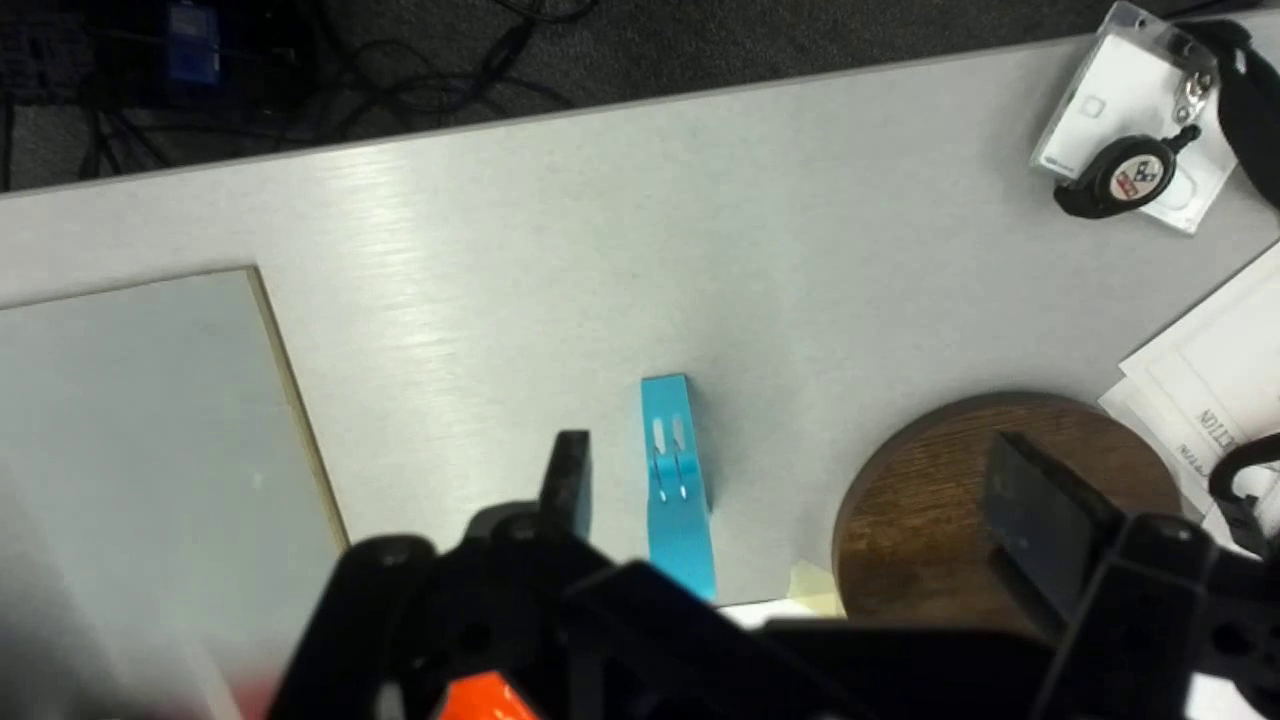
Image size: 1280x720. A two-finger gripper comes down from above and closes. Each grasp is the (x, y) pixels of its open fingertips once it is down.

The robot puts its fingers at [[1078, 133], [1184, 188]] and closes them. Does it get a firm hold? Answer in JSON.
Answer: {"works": true}

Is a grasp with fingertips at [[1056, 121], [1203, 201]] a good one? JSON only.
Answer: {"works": true}

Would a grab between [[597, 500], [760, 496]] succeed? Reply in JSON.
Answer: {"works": true}

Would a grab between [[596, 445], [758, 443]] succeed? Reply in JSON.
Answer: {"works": false, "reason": "misses"}

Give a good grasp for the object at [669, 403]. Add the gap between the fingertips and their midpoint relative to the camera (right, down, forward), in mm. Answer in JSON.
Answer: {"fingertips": [[620, 516], [737, 503]], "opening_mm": 46, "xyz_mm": [14, 57, 283]}

